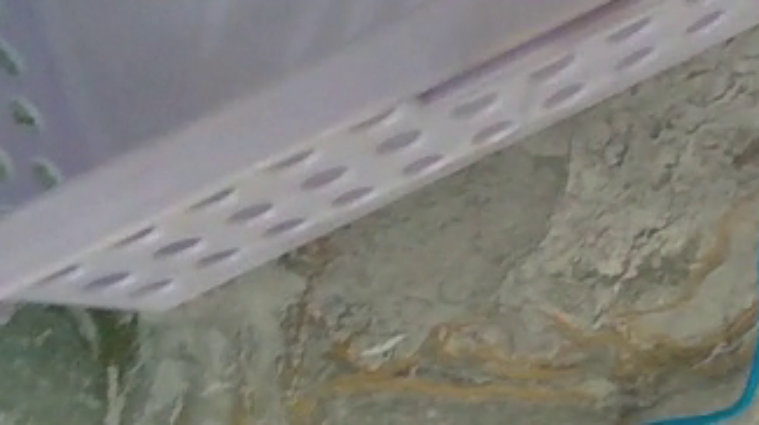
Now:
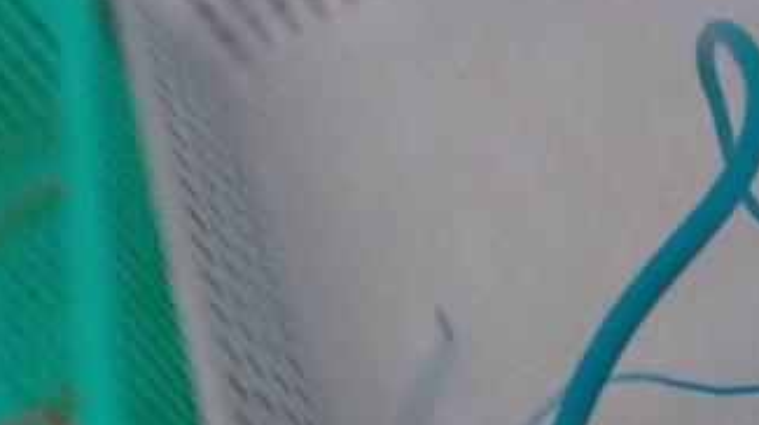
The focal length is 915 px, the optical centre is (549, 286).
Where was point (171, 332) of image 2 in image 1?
out of view
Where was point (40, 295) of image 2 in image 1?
out of view
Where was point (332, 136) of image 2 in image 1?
out of view
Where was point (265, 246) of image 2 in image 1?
out of view
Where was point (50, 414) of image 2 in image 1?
out of view
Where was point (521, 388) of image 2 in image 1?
out of view
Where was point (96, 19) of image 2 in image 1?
out of view
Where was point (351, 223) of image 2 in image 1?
out of view
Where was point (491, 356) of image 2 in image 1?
out of view
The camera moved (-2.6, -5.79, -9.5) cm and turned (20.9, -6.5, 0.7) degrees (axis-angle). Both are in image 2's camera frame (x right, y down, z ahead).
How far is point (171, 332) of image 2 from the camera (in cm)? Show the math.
In image 1: out of view, so can't triangulate
Depth: about 31.6 cm
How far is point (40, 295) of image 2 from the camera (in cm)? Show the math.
In image 1: out of view, so can't triangulate
Depth: about 41.5 cm
